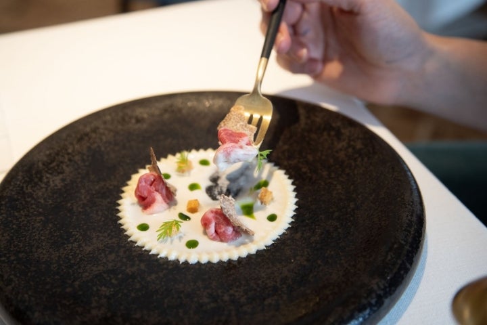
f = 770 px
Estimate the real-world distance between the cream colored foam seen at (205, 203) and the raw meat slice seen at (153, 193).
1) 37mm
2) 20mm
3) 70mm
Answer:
1
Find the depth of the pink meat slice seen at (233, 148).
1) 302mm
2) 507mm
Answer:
2
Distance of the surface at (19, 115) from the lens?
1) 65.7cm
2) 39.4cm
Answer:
1
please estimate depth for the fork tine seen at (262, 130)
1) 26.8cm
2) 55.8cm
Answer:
2
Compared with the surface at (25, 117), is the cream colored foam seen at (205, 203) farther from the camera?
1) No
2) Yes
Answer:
1
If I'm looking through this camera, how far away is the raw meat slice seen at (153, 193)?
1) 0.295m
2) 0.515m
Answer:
2
